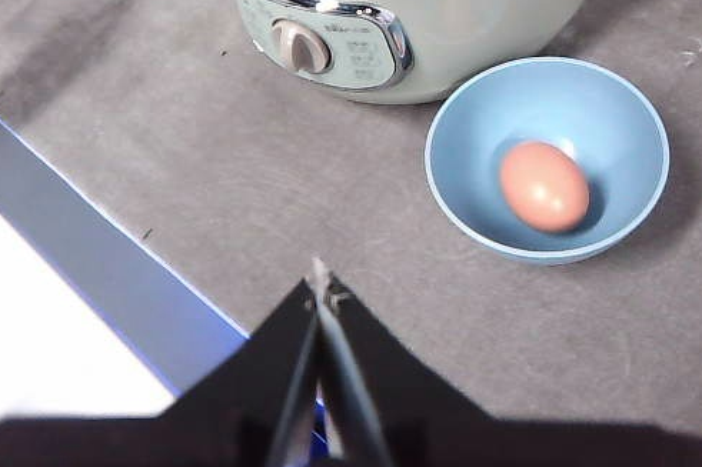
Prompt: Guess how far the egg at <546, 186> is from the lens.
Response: 34.7 centimeters from the camera.

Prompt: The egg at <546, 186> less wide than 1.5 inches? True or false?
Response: False

